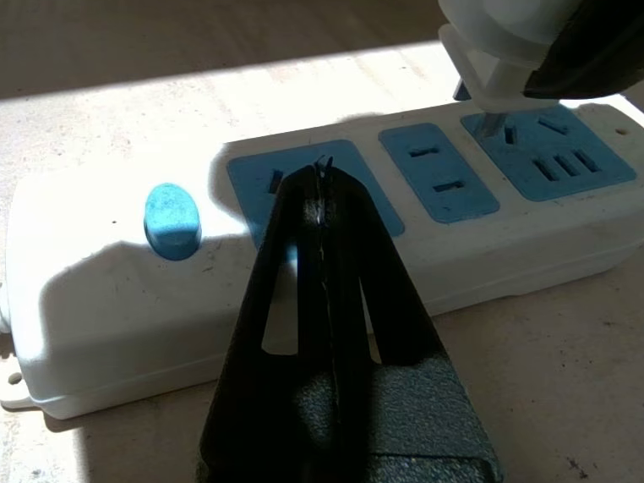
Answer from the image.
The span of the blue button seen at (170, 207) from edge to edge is one centimetre.
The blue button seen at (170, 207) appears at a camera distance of eleven centimetres.
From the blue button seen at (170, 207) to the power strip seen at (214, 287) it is two centimetres.
